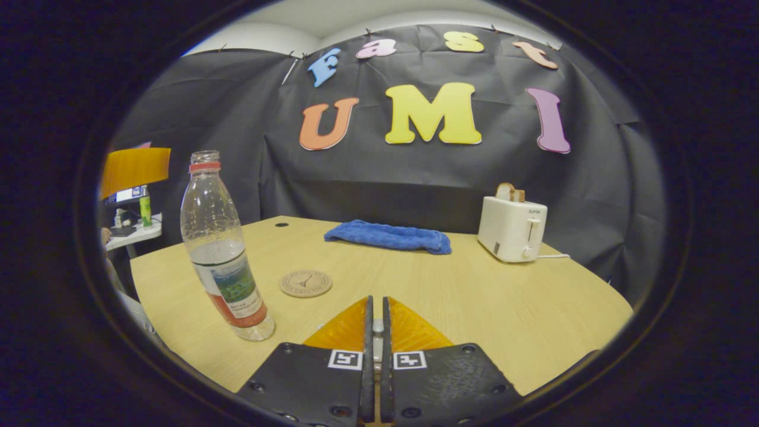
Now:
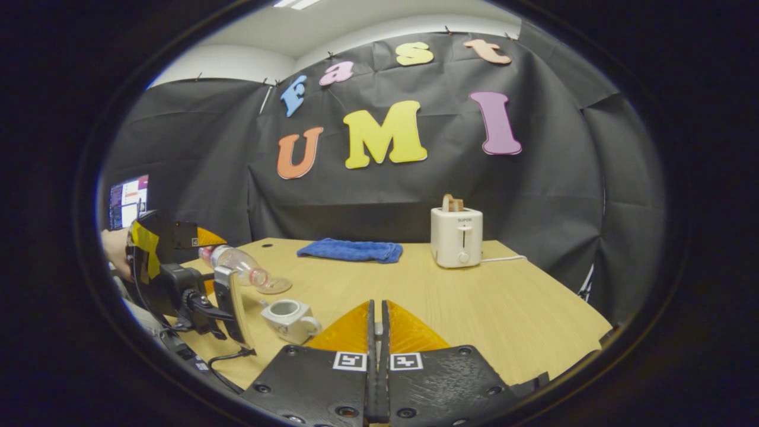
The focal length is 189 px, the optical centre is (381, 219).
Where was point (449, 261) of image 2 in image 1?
[512, 255]
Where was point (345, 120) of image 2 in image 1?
[387, 92]
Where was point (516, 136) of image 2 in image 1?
[566, 136]
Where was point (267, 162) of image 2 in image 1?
[288, 132]
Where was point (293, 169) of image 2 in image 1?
[319, 139]
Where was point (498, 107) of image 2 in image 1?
[552, 105]
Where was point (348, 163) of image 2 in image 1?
[389, 138]
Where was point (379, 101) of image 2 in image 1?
[428, 78]
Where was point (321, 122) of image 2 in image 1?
[357, 93]
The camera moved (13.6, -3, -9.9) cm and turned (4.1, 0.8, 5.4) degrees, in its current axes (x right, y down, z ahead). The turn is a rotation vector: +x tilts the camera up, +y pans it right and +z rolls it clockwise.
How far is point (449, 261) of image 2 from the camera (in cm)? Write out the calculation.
Same point in image 1: (512, 255)
Lens distortion: too large to triangulate
Depth by eye: about 46.4 cm
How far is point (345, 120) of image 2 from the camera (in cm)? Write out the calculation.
Same point in image 1: (387, 92)
Lens distortion: too large to triangulate
Depth by eye: about 79.6 cm
